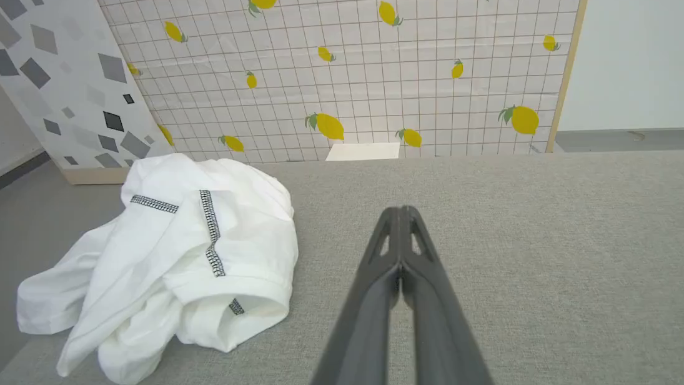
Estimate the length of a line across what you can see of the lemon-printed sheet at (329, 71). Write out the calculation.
Physical size ~ 125.4 cm
Edge pixels: (130, 71), (563, 71)
Size in the image = 563 - 130 = 433 px
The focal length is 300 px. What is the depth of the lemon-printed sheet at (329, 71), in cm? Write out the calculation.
Depth = focal length * physical size / size in the image = 300 * 125.4 / 433 = 86.9 cm
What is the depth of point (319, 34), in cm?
80.3
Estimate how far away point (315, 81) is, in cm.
87.6
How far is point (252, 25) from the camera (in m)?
0.796
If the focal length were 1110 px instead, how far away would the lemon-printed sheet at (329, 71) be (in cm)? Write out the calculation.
Depth = focal length * physical size / size in the image = 1110 * 125.4 / 433 = 321.5 cm
